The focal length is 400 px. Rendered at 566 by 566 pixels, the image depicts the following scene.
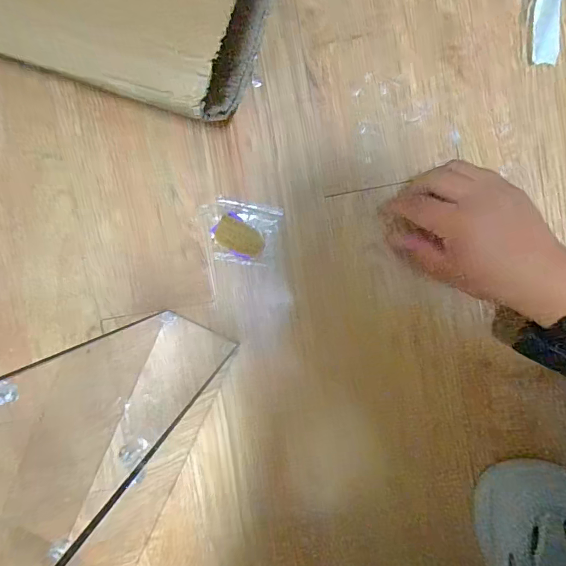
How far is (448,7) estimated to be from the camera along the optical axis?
0.37 m

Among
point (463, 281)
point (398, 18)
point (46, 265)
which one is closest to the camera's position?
point (463, 281)

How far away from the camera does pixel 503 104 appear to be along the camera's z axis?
0.38m

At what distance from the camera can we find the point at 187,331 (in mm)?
427

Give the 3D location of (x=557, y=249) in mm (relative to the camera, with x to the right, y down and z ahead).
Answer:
(207, -25, 305)

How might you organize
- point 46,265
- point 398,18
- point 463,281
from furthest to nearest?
1. point 46,265
2. point 398,18
3. point 463,281

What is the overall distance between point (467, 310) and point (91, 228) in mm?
391

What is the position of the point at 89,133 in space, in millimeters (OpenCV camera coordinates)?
(-195, -151, 409)

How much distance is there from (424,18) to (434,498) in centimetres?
47.0

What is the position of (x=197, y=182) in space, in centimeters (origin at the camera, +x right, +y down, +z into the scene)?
(-8.7, -10.2, 41.0)

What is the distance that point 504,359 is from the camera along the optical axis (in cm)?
40.1

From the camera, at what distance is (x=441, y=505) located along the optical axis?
0.41 meters

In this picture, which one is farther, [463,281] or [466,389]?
[466,389]

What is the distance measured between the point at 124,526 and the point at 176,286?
272 mm

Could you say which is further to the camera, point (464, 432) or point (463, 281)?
point (464, 432)

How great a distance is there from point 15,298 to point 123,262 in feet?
0.42

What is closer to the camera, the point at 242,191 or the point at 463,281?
the point at 463,281

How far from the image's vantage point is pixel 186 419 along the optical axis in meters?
0.43

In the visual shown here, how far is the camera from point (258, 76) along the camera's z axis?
398 mm

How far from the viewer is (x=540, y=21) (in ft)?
1.18

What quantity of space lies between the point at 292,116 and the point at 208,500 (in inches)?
16.22

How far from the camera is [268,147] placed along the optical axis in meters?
0.40

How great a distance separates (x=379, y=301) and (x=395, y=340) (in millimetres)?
43
